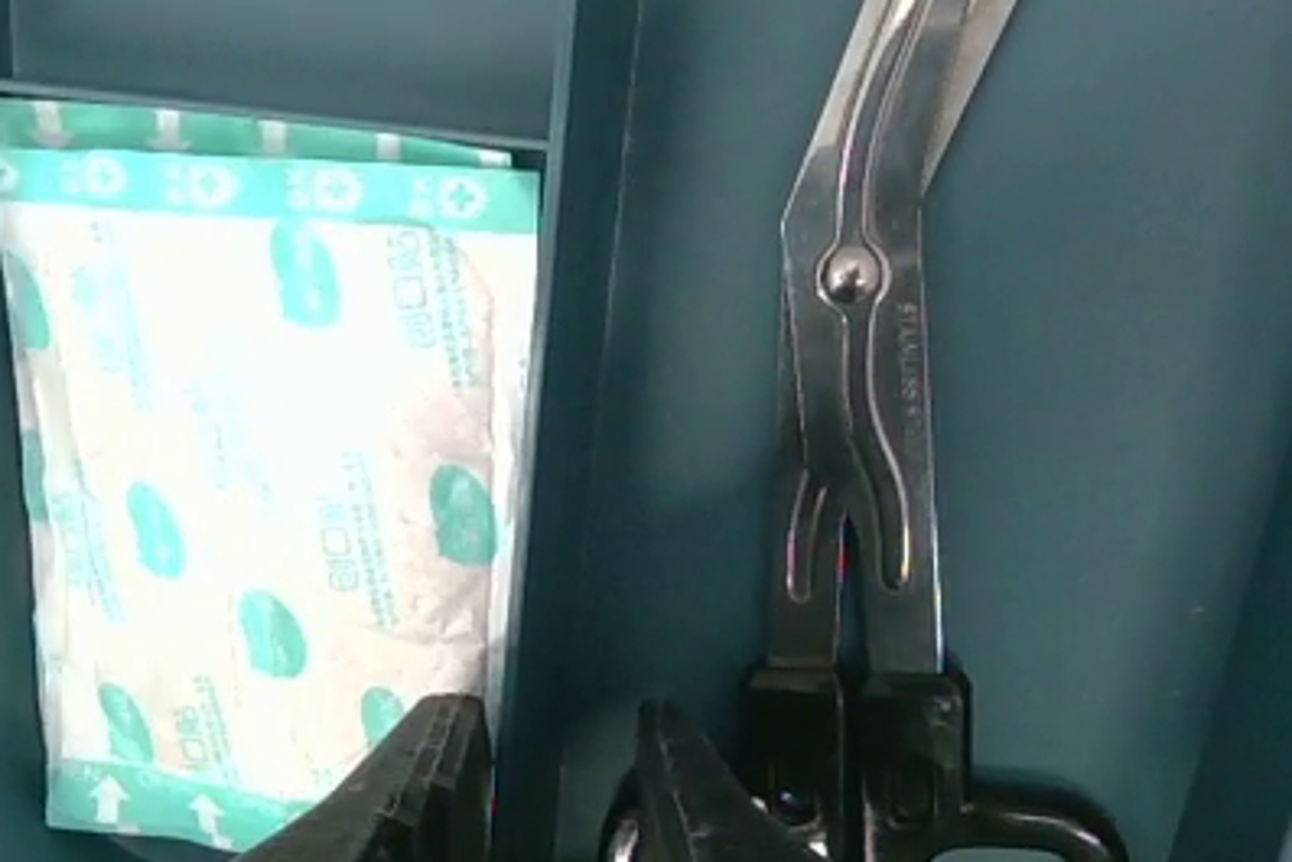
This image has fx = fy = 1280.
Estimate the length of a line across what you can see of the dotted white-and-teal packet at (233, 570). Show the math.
True span ≈ 8.9 cm
Endpoints: (215, 847), (265, 120)
Apparent span = √((265 − 215)² + (847 − 120)²) = 729 px
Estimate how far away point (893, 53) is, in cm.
12.5
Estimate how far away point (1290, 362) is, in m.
0.127
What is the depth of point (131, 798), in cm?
16.2
